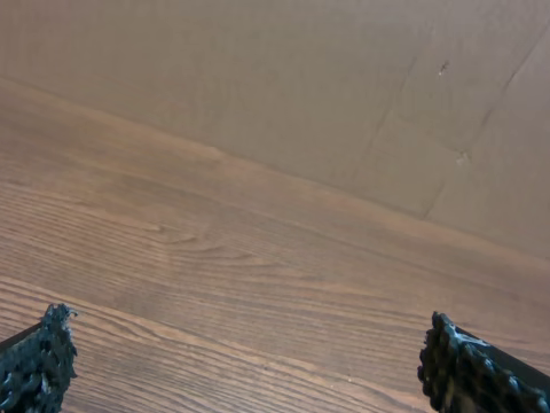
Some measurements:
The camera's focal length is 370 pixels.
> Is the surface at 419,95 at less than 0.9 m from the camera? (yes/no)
yes
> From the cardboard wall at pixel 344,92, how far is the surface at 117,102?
0.359 m
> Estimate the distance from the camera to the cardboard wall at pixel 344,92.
0.572 m
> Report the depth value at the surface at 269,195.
0.535 m
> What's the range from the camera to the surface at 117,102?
0.586 m
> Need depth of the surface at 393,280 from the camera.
0.458 m
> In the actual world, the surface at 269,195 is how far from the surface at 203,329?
0.267 m
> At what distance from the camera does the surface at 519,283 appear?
0.568 m
